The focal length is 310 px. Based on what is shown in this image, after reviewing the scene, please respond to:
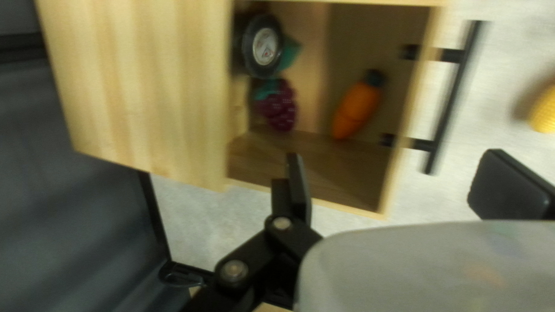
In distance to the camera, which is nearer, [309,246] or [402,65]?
[309,246]

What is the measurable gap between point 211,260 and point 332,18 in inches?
18.35

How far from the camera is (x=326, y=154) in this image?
0.330 m

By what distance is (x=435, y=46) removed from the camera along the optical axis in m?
0.182

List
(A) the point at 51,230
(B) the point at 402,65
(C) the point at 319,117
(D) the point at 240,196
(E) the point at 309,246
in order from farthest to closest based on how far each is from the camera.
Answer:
(A) the point at 51,230 > (D) the point at 240,196 > (C) the point at 319,117 > (B) the point at 402,65 > (E) the point at 309,246

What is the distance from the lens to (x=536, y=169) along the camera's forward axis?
316mm

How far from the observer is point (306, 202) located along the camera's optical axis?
0.112m

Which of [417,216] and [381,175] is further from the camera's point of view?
[417,216]

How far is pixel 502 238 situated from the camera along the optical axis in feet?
0.255

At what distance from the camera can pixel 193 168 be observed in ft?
0.913

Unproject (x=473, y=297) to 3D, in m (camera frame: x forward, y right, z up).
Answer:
(0.064, 0.041, -0.029)

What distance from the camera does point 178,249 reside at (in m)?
0.615

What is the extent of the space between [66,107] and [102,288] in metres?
0.473

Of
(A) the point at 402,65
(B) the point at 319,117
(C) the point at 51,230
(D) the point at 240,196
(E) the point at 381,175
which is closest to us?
(E) the point at 381,175

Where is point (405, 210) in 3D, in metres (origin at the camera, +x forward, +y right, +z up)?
(0.392, 0.164, -0.066)

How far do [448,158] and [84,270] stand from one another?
0.645 m

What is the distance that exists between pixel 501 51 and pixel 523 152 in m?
0.106

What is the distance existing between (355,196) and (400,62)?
15.5cm

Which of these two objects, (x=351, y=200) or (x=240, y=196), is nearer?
(x=351, y=200)

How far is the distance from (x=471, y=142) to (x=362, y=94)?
12.8 cm

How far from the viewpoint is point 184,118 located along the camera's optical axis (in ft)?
0.852

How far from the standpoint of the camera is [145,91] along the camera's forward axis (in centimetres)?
26.5

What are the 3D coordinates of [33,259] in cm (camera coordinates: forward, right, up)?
(51.2, -40.0, -16.7)
